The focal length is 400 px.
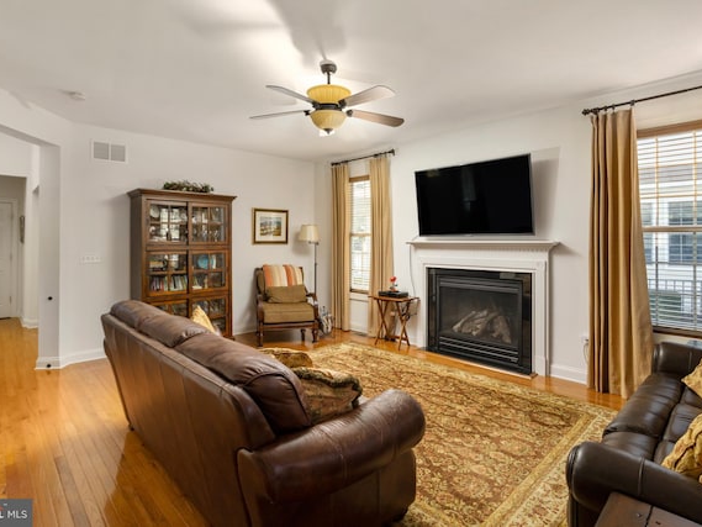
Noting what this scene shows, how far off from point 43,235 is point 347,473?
177 inches

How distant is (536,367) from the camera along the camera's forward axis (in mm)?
4144

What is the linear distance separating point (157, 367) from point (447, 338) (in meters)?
3.71

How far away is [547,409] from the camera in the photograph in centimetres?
323

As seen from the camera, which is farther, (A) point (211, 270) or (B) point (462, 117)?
(A) point (211, 270)

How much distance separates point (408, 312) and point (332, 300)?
150 cm

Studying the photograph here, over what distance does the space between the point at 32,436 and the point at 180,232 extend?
2693mm

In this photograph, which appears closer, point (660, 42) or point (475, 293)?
point (660, 42)

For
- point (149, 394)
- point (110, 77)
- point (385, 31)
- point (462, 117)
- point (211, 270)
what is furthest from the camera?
point (211, 270)

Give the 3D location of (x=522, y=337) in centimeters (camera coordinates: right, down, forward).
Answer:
(179, 77, 424)

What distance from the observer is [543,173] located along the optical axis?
410cm

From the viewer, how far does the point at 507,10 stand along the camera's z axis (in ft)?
7.65

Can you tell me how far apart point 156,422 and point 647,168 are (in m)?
4.21

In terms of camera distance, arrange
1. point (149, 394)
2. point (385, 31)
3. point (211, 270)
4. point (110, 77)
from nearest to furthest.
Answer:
point (149, 394)
point (385, 31)
point (110, 77)
point (211, 270)

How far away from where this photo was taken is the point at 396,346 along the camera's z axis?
17.0ft

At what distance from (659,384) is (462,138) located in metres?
3.17

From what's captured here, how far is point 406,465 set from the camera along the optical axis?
1875 mm

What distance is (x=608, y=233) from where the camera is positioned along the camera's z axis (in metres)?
3.59

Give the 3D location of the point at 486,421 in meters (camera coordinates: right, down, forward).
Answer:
(1.00, 1.17, 3.00)

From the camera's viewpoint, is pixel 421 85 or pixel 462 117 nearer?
pixel 421 85

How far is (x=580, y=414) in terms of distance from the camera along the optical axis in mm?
3141

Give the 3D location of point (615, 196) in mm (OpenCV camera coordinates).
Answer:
(2311, -584, 3573)

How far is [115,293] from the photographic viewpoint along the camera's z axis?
187 inches
